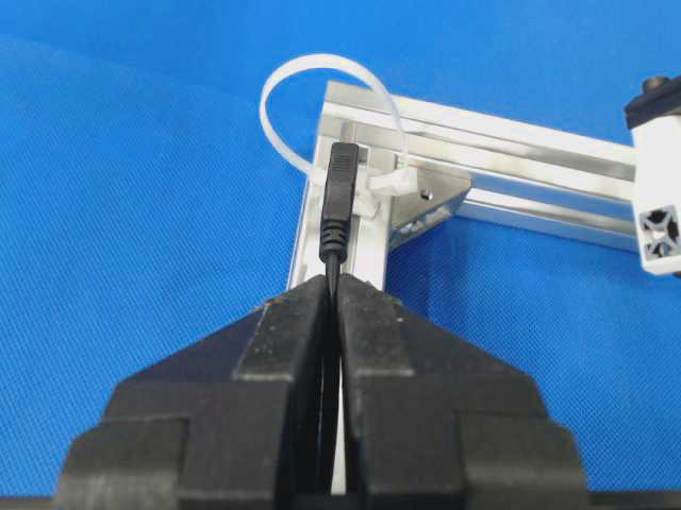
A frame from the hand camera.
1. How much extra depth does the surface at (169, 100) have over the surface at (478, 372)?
Close to 18.1 cm.
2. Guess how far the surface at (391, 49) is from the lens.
31.2 cm or so.
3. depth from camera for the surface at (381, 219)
Approximately 22.8 cm.
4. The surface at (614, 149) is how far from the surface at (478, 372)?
19.9 cm or so.
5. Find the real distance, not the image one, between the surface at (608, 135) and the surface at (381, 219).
It comes to 14.0 cm.
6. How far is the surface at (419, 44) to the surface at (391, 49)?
They're about 1.5 cm apart.
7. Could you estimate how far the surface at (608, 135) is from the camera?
Roughly 30.8 cm from the viewpoint.
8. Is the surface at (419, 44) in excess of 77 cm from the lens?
Nope
